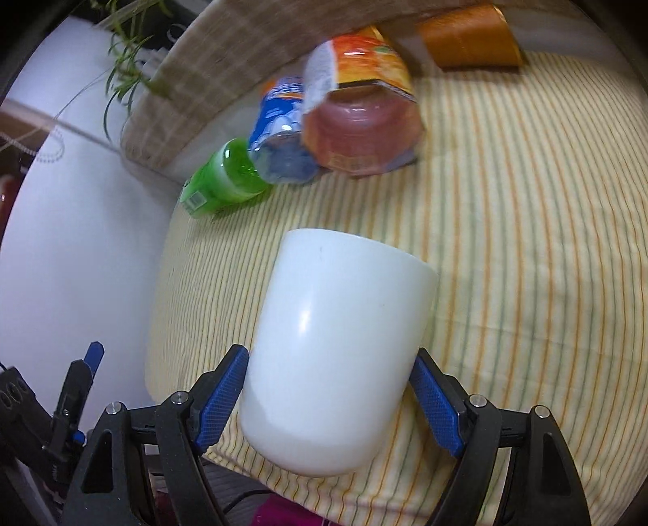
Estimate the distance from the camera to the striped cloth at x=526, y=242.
approximately 0.100 m
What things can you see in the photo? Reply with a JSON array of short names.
["white cup", "striped cloth", "green bottle", "blue-labelled bottle", "clear container with reddish contents", "orange-brown cylinder", "green plant", "black and blue gripper"]
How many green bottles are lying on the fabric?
Just one
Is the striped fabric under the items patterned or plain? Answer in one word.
Patterned
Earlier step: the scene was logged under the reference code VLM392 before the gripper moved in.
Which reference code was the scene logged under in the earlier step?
The scene was logged under reference code VLM392.
